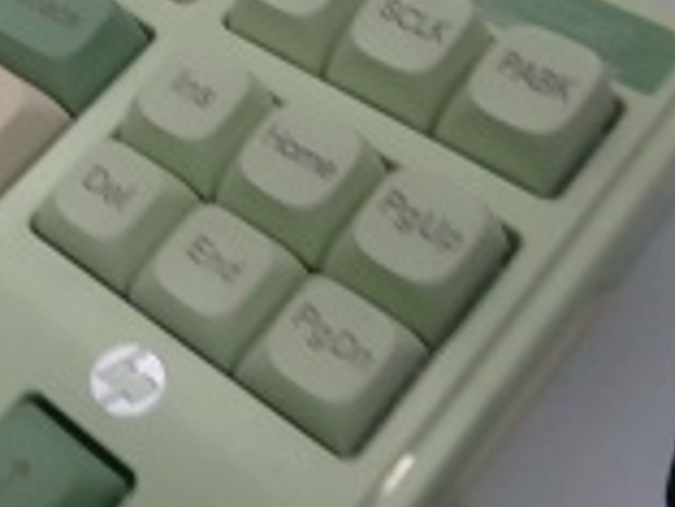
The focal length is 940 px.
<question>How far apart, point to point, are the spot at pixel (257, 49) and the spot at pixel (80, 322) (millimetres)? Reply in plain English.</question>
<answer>53 mm or so.</answer>
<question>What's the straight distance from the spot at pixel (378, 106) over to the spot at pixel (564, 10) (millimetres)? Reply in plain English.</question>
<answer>roughly 33 mm</answer>
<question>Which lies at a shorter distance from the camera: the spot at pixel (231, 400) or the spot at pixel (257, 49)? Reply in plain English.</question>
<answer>That would be the spot at pixel (231, 400).</answer>
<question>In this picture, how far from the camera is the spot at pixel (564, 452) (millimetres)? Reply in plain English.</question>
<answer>Its depth is about 150 mm.</answer>
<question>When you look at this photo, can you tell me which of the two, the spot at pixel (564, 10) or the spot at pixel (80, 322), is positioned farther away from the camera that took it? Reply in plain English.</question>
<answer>The spot at pixel (564, 10), I'd say.</answer>
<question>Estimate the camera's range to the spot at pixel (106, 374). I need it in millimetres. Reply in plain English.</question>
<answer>122 mm from the camera.</answer>
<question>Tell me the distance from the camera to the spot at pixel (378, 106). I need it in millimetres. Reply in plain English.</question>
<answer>Approximately 143 mm.</answer>
